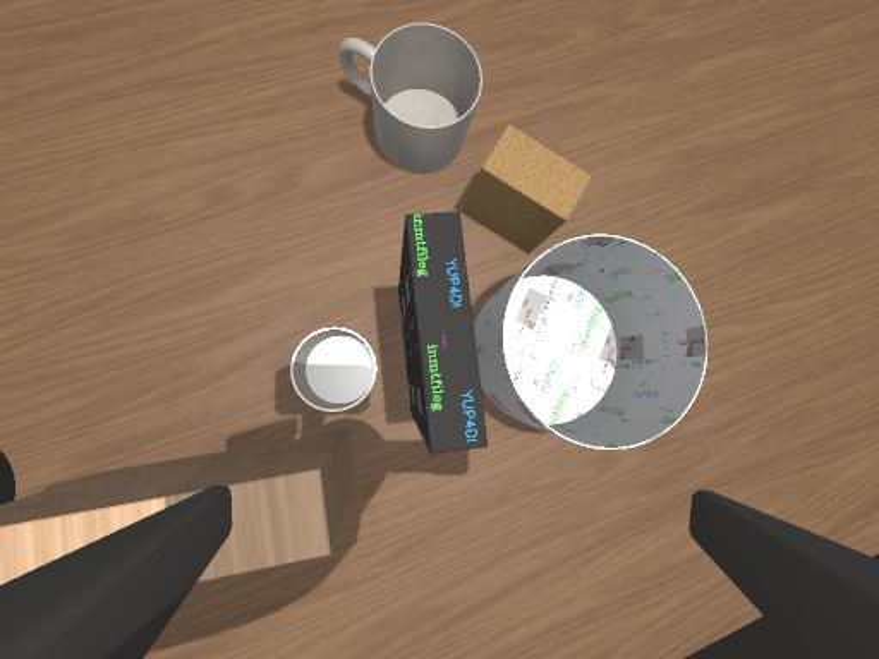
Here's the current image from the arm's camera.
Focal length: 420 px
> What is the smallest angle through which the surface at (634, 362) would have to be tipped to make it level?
89°
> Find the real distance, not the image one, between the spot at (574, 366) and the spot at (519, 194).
0.154 meters
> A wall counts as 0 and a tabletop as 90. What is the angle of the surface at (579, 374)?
90°
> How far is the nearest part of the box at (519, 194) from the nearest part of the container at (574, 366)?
0.019 meters
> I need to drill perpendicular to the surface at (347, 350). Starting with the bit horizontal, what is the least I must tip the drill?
90°
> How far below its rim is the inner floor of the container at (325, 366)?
0.039 meters
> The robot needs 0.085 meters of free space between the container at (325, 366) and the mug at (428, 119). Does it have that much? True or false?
true
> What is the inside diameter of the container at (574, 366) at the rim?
0.130 meters
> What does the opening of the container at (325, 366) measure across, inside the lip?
0.056 meters
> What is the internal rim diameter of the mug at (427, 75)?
0.077 meters
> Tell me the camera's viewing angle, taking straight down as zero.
9°
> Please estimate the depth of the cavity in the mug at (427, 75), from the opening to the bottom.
0.068 meters
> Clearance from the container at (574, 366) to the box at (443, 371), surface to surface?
0.030 meters
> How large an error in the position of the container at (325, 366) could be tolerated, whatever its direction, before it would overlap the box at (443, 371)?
0.023 meters
